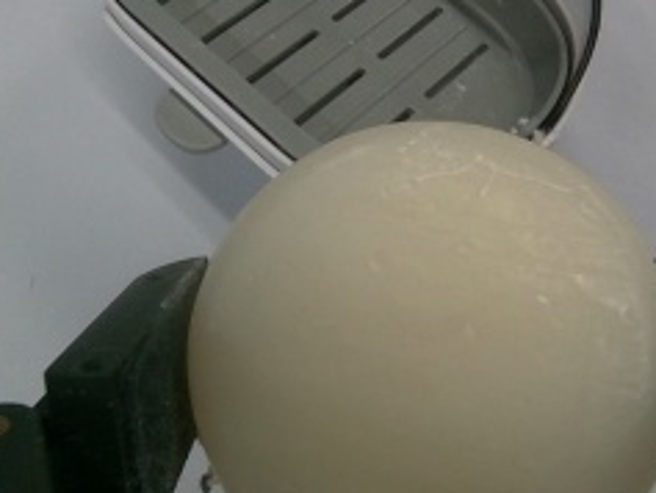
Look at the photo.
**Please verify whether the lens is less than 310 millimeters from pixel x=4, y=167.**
yes

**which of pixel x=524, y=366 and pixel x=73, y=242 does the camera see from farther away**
pixel x=73, y=242

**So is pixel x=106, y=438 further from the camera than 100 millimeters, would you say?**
no

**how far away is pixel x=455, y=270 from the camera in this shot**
76 millimeters

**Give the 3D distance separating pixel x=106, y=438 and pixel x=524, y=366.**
50 millimeters

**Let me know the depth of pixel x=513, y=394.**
73 millimeters

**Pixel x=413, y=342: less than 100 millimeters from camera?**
yes

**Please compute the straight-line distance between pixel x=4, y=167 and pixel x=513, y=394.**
185 millimeters

